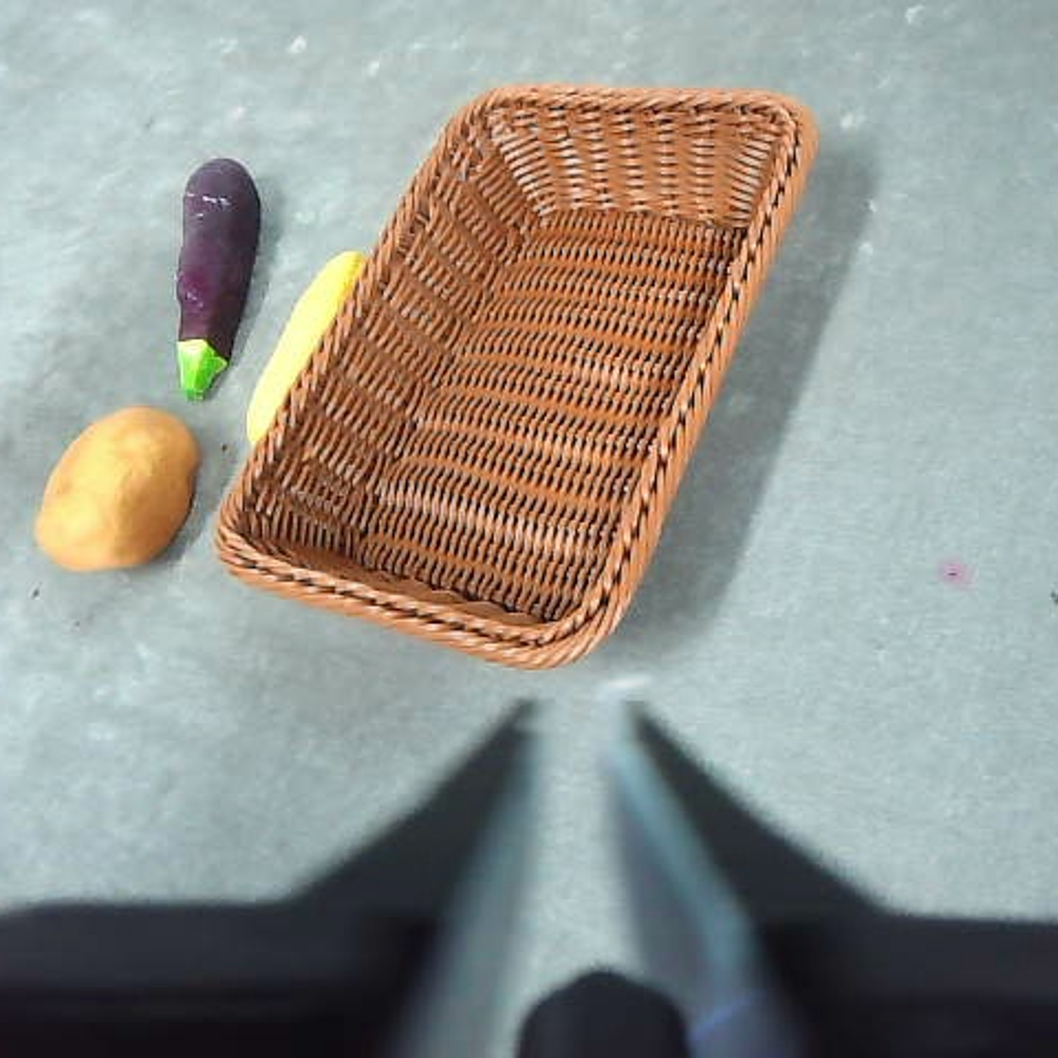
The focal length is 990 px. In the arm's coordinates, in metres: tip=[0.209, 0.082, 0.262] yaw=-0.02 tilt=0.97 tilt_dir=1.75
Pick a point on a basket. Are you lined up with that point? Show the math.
Basket: pixel (717, 364)
Going straight down, the gripper lands at: (777, 993)
Error right in the picture ≈ 0.004 m
Error up in the picture ≈ 0.218 m
Picture right, in the arm's axes = (cos(yaw), sin(yaw)) = (cos(-0.02), sin(-0.02)) = (1.000, -0.020)
Picture up, in the arm's axes = (-sin(yaw), cos(yaw)) = (0.020, 1.000)
Move = error right × picture right + error up × picture up = 0.004 × (1.000, -0.020) + 0.218 × (0.020, 1.000) = (0.008, 0.218) m
Target = tip + move = (0.209, 0.082) + (0.008, 0.218) = (0.217, 0.300) m
Distance to move = √(0.008² + 0.218²) = 0.218 m
Lined up (within 0.02 m)? 0.218 ≥ 0.02, so no
